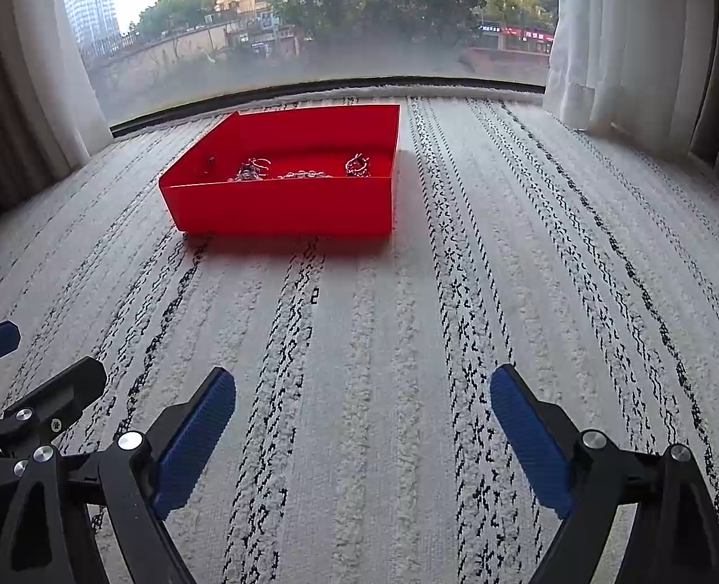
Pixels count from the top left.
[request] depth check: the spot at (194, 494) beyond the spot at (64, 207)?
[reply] no
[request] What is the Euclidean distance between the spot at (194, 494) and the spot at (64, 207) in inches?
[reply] 20.5 inches
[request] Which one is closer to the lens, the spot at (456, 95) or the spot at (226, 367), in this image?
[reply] the spot at (226, 367)
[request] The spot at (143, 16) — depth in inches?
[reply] 17.0 inches
